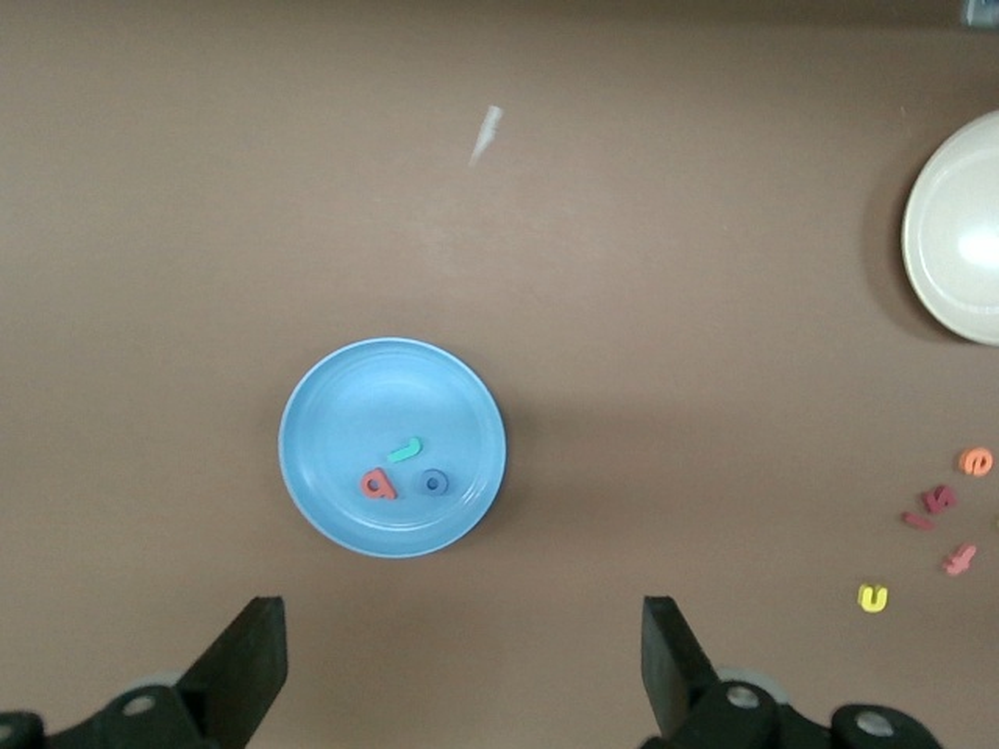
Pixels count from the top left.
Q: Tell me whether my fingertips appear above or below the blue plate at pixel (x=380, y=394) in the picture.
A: Below.
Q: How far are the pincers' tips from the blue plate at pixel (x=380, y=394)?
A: About 397 mm.
